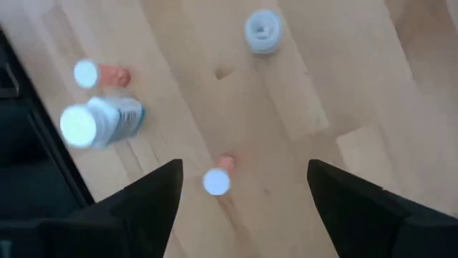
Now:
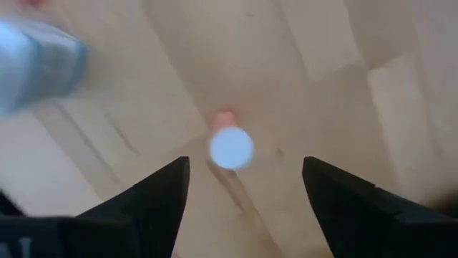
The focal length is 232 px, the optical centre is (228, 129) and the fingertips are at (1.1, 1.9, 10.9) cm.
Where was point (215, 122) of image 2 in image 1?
[220, 163]
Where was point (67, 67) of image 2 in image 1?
[135, 122]
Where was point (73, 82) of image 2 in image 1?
[137, 129]
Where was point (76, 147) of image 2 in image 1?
[133, 169]
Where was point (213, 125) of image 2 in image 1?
[218, 165]
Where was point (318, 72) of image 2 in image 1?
[295, 135]
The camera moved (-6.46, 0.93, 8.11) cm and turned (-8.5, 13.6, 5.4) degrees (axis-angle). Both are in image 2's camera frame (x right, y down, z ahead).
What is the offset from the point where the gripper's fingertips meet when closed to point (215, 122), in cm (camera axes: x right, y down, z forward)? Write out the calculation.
Match in image 1: (220, 163)
Lens distortion: small
With the camera's turn undone = (220, 163) rotated by (8.5, -13.6, -5.4) degrees = (165, 132)
Disparity in x = 165 - 215 = -50 px
Pixels from centre = 165 - 228 = -63 px
Depth = (focal length · move right - pixels from centre · move ahead) / disparity = (232 · (-6.46) - (-63) · 8.11) / (-50) = (-1498.72 - (-510.93)) / (-50) = -987.79 / (-50) = 19.8 cm
Right of the camera = (x - centre x) · depth / focal length = (215 - 228) · 19.8 / 232 = -1.1 cm
Down from the camera = (y - centre y) · depth / focal length = (122 - 129) · 19.8 / 232 = -0.6 cm
Offset = (right, down, depth) - fingertips = (-1.1, -0.6, 19.8) - (1.1, 1.9, 10.9) = (-2.2, -2.5, 8.9) cm
If I closed now, would that point be between the fingertips? no
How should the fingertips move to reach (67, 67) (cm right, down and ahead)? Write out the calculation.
Match in image 1: (135, 122)
Lens distortion: small
With the camera's turn undone = (135, 122) rotated by (8.5, -13.6, -5.4) degrees = (59, 97)
Disparity in y = 97 - 67 = 30 px
Pixels from centre = 97 - 129 = -32 px
Depth = (focal length · move down - pixels from centre · move ahead) / disparity = (232 · 0.93 - (-32) · 8.11) / 30 = (215.76 - (-259.52)) / 30 = 475.28 / 30 = 15.8 cm
Right of the camera ≈ -11.1 cm
Down from the camera ≈ -4.3 cm
Offset = (right, down, depth) - fingertips = (-11.1, -4.3, 15.8) - (1.1, 1.9, 10.9) = (-12.2, -6.2, 4.9) cm
If I closed now, would that point be between the fingertips? no
